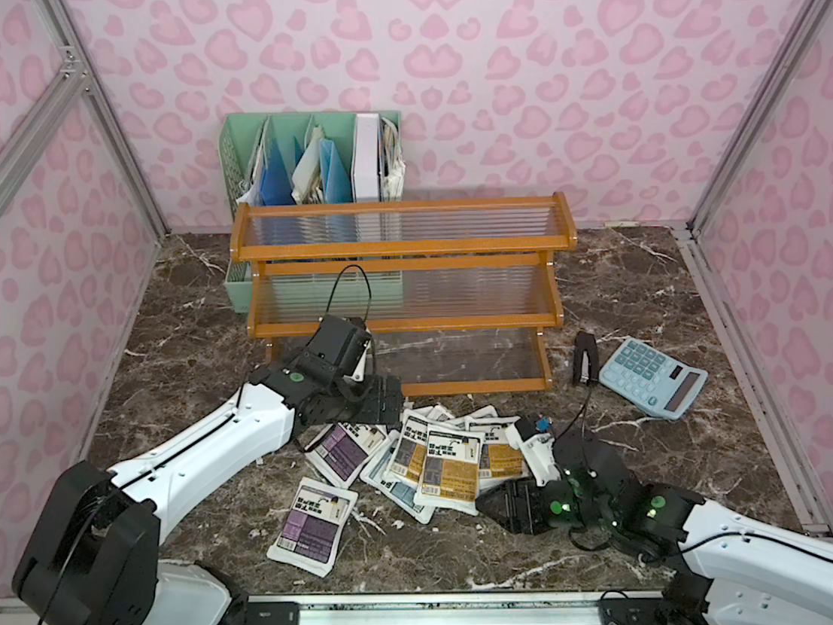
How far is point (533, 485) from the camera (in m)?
0.732
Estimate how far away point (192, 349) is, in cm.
104.8
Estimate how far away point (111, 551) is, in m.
0.418
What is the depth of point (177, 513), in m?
0.471
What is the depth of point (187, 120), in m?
1.066
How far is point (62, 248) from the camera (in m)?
0.946
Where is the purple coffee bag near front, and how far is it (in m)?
(311, 532), 0.828 m
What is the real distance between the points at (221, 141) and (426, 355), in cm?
53.9
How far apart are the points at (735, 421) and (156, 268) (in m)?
1.128
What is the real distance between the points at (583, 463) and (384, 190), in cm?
54.0
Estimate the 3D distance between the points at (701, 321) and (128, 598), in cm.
103.4
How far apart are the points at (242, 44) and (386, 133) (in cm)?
28.7
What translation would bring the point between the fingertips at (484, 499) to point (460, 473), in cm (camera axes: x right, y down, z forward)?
-3.1, -2.6, 3.3
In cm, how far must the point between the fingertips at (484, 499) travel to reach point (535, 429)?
13.5
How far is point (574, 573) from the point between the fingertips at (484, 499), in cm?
16.1
